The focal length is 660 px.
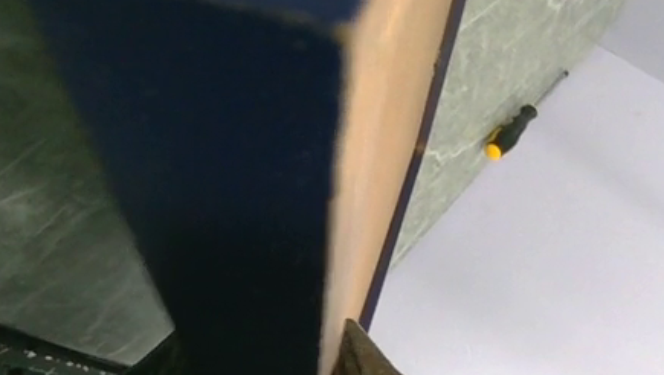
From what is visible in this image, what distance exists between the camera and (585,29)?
2.747 feet

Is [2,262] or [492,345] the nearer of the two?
[2,262]

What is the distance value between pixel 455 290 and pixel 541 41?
1.122 ft

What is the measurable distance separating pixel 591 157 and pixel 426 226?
26.7cm

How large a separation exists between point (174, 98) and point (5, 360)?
0.31 m

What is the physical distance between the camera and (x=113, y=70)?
0.05 m

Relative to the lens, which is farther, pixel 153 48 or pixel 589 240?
pixel 589 240

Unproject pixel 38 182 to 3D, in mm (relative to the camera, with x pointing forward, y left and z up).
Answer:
(259, 117, 2)

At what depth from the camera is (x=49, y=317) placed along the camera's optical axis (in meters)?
0.32

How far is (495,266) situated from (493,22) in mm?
418

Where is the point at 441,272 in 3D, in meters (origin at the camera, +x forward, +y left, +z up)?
(0.899, -0.148, -0.116)

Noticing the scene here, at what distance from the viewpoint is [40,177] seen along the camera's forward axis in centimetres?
25.8

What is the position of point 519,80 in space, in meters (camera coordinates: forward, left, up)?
(0.749, -0.206, 0.117)

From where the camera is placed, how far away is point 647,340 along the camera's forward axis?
83.1 centimetres

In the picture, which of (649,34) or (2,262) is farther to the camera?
(649,34)

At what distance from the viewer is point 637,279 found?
2.832ft

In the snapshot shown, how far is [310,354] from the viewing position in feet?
0.28

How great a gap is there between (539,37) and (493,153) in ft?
0.49

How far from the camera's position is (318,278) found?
6.7 cm

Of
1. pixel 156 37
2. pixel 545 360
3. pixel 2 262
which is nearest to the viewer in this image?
pixel 156 37

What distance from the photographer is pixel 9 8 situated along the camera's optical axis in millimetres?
205

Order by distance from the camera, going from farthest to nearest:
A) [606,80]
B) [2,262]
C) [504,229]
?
[606,80], [504,229], [2,262]

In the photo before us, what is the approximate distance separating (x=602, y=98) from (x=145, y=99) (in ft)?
3.31
